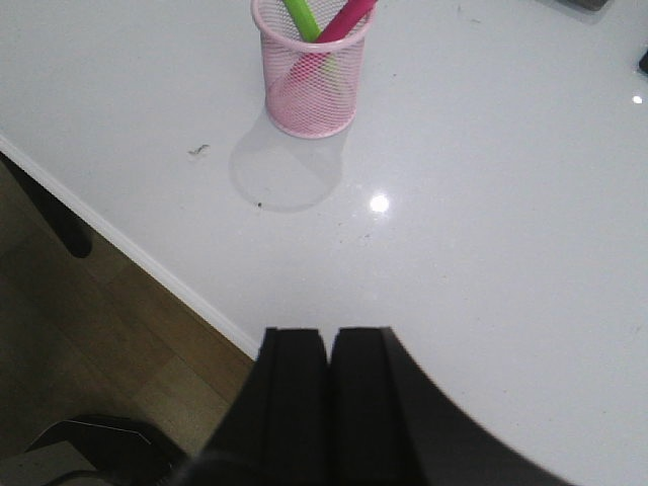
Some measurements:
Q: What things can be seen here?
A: A mesh cup with a green and a pink stick-like item in it, a white table, a wooden floor, black gripper fingers and a few partly visible dark objects.
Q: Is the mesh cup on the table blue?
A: No, the mesh cup is pink.
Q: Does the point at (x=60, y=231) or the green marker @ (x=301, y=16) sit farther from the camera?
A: The point at (x=60, y=231)
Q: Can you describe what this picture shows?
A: It looks down past a dark gripper at a mostly bare white tabletop with a mesh container near the top, and a brown wood-look floor is visible at the lower left.
